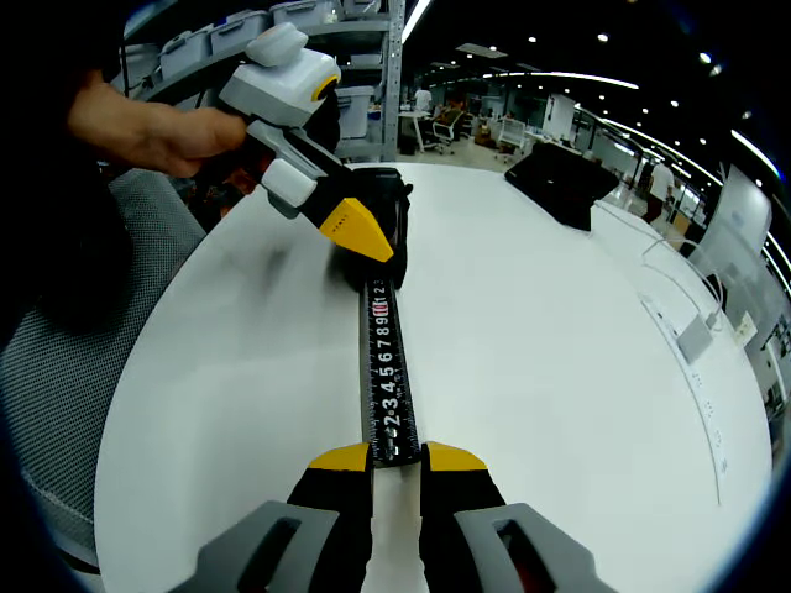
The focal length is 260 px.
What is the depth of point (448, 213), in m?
0.329
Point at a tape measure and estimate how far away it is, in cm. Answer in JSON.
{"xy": [391, 431], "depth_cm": 11.4}
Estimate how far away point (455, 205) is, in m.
0.348
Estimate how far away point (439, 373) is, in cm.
16.3
